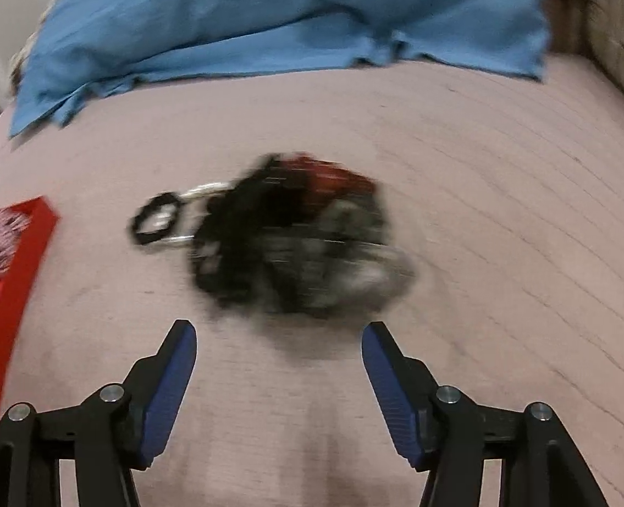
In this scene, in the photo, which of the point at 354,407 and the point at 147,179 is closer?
the point at 354,407

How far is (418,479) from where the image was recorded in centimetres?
14.4

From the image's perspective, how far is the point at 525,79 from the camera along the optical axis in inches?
13.19

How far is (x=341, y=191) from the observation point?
0.611 ft

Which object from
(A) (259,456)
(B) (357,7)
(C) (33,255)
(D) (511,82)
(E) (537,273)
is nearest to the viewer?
(A) (259,456)

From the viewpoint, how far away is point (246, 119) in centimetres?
33.9

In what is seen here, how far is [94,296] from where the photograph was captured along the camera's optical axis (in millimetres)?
232

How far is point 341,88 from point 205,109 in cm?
16.4

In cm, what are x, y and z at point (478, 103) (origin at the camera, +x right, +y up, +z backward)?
(18.7, 16.1, -31.1)

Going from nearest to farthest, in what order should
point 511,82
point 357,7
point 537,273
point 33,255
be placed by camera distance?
point 537,273
point 33,255
point 511,82
point 357,7

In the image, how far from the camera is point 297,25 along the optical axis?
397 millimetres

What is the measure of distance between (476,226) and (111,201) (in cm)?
33.2

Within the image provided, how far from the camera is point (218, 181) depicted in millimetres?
289

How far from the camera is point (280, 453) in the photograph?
16.1 centimetres

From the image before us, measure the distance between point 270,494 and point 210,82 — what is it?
1.530 feet

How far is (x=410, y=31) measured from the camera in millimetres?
393

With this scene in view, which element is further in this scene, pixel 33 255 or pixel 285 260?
pixel 33 255

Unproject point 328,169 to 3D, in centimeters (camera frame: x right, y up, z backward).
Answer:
(1.0, 4.6, -18.4)

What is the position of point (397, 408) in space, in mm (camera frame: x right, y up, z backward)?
(24, -42, -83)

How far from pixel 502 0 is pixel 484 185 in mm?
329

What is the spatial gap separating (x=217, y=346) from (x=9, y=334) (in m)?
0.205

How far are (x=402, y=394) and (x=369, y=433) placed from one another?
0.103m
